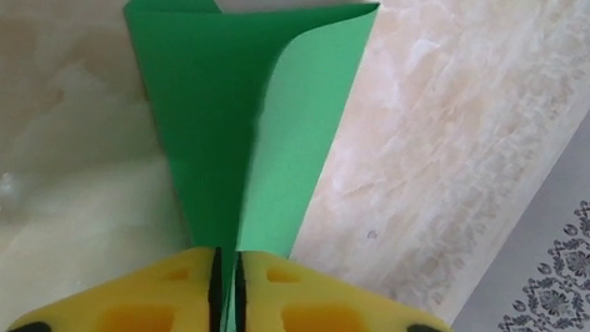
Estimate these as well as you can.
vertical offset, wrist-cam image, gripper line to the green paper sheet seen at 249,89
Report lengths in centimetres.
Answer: Jog 2.8 cm up.
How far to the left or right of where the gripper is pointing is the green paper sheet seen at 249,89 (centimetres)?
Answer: Should be 0.4 cm right.
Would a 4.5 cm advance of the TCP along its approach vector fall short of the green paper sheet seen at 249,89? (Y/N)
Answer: N
